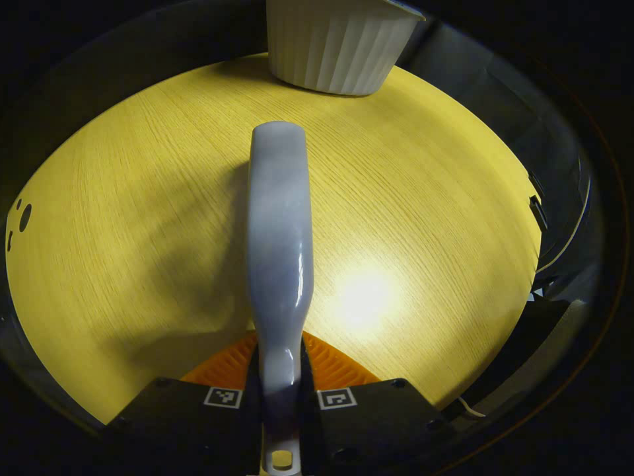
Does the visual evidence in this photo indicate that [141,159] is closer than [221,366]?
No

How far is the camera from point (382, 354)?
13.2 centimetres

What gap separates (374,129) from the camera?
0.200 metres

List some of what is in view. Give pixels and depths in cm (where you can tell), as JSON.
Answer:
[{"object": "white ribbed garbage bin", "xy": [335, 46]}, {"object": "small broom", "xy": [280, 231], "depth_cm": 9.1}, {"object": "yellow tabletop", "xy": [124, 231], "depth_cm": 11.0}]

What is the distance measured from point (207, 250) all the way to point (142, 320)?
76mm

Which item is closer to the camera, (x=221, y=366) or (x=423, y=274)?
(x=221, y=366)

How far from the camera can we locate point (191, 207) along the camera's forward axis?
0.129 meters

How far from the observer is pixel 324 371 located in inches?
3.24

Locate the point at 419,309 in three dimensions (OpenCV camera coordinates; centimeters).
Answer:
(8.6, 6.4, 14.9)

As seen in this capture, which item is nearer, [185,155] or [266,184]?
[266,184]

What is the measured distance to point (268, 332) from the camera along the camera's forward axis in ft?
0.283

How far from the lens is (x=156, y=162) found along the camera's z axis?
131mm

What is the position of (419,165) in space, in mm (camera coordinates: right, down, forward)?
(113, -87, 198)

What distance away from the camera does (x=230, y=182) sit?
0.467ft

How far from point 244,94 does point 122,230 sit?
205 millimetres

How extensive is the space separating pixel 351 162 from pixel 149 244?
0.178m

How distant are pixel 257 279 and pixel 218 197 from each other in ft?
0.281

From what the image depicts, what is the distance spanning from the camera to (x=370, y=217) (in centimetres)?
16.1
